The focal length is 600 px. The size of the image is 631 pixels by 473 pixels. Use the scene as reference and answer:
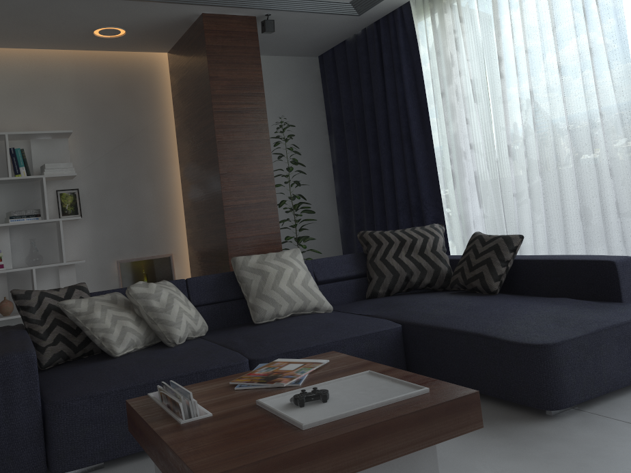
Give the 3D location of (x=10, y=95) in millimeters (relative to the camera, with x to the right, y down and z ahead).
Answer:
(-2558, -1178, 4945)

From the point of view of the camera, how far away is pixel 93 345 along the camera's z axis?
3028 millimetres

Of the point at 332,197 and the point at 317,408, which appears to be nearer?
the point at 317,408

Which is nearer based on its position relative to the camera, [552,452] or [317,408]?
[317,408]

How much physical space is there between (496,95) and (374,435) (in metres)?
3.35

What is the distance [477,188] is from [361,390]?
3.03 meters

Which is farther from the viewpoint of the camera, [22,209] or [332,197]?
[332,197]

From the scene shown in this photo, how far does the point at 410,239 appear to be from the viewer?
13.0 feet

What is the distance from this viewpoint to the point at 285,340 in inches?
114

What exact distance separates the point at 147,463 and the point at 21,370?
595mm

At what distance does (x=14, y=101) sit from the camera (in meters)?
4.96

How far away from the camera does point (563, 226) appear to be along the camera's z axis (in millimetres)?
3955

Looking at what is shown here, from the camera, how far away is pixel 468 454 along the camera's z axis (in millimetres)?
2147

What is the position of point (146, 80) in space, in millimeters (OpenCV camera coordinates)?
(-1571, -1446, 5490)

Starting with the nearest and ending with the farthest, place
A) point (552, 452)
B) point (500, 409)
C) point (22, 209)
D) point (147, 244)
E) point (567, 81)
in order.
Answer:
1. point (552, 452)
2. point (500, 409)
3. point (567, 81)
4. point (22, 209)
5. point (147, 244)

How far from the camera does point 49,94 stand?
16.7ft

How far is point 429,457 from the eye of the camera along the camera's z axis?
1741 millimetres

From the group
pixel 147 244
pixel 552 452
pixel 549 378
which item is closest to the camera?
pixel 552 452

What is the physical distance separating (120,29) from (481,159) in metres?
3.01

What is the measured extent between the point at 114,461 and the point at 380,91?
12.7 feet

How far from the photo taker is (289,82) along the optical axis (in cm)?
606

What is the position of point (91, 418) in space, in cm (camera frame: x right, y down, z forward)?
(-85, 69, 233)

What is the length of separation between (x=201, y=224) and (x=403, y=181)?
1783 mm
